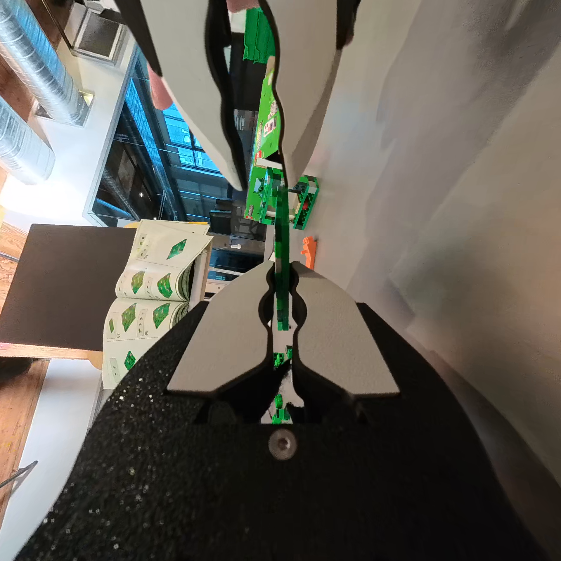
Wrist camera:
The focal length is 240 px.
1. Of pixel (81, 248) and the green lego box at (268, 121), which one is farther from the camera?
Pixel (81, 248)
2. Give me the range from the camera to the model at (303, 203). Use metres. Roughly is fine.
0.31 metres
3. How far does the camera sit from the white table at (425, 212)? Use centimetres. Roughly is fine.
12 centimetres
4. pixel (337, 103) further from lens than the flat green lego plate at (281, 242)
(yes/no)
Yes
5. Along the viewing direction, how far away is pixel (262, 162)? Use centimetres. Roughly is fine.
47 centimetres
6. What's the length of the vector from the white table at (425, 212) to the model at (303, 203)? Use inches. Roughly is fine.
8 inches
